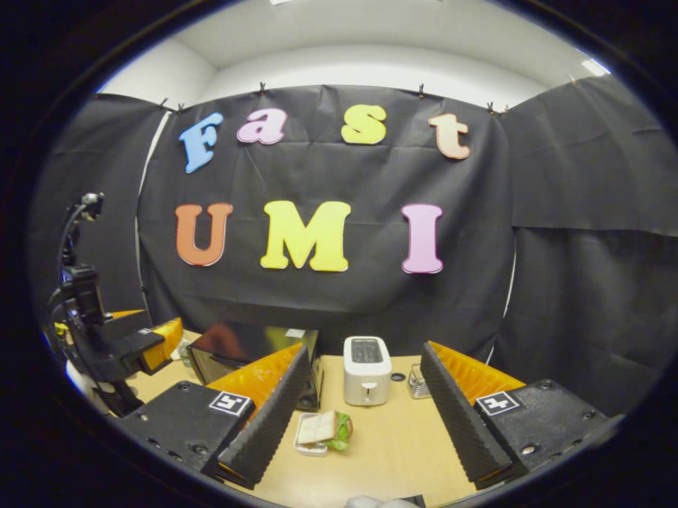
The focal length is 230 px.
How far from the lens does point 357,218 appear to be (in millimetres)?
875

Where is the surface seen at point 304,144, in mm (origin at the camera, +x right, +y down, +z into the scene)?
(-159, -543, 877)

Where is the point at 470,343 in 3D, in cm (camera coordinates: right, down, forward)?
(59.0, 46.4, 83.2)

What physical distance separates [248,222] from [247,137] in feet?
1.506

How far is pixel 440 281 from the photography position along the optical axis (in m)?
0.846

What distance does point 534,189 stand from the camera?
0.672m

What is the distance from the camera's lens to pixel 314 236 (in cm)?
87.7

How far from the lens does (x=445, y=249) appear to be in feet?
2.777

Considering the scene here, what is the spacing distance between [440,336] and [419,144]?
0.971m

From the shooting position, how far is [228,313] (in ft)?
2.831

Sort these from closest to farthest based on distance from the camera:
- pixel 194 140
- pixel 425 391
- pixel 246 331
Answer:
pixel 425 391
pixel 246 331
pixel 194 140

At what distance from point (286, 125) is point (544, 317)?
1.444 m

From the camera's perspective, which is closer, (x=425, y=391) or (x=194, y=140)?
(x=425, y=391)

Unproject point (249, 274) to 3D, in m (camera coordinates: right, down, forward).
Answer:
(-0.366, 0.091, 0.872)

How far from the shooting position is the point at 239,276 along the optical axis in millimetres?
868

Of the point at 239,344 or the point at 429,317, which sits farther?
the point at 429,317

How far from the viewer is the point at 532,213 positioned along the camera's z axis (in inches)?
27.37

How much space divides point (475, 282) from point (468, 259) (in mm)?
121

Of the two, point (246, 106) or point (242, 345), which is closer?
point (242, 345)

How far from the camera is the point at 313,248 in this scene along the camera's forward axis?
0.881 m

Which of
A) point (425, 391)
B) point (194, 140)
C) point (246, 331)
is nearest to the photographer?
point (425, 391)

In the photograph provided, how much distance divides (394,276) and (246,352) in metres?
0.602

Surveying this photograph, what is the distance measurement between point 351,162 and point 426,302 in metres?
0.721
